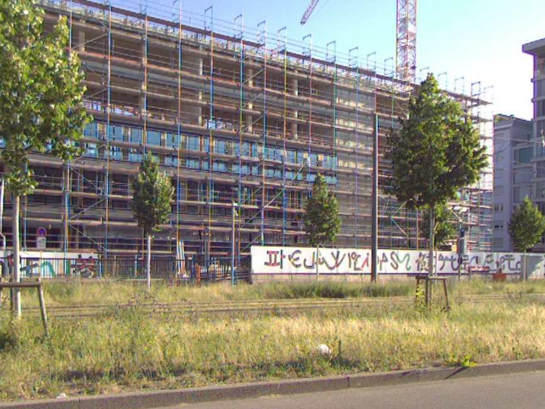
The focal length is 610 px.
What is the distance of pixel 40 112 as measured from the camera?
8.89m

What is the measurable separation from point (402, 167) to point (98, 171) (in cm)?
3521

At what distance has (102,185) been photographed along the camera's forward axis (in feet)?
155

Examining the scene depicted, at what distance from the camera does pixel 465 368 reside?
7.77 m

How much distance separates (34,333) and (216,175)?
4376 centimetres

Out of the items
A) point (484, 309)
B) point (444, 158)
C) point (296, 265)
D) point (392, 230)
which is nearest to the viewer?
point (484, 309)

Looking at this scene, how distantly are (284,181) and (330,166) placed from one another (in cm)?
645

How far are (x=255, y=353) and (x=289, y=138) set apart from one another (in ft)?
166

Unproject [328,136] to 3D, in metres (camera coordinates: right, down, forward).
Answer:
(5.40, -6.47, 63.30)

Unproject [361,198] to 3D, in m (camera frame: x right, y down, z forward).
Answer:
(9.07, -0.49, 65.59)

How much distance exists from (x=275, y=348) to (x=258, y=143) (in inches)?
1937

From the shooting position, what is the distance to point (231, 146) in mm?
54821

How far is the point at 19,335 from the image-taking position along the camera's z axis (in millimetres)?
8260

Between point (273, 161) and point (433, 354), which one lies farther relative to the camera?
point (273, 161)

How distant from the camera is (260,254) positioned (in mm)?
48174

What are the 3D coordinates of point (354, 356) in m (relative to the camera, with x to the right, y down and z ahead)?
(1.03, 1.86, 7.85)

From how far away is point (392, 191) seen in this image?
15.5 m

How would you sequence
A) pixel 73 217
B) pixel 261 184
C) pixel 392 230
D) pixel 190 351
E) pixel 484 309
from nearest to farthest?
pixel 190 351, pixel 484 309, pixel 73 217, pixel 261 184, pixel 392 230

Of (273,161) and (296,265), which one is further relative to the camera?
(273,161)

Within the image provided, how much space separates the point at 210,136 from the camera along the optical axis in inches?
2122

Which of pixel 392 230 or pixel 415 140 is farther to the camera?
pixel 392 230

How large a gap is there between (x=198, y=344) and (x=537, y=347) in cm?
476

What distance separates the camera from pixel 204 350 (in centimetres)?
807
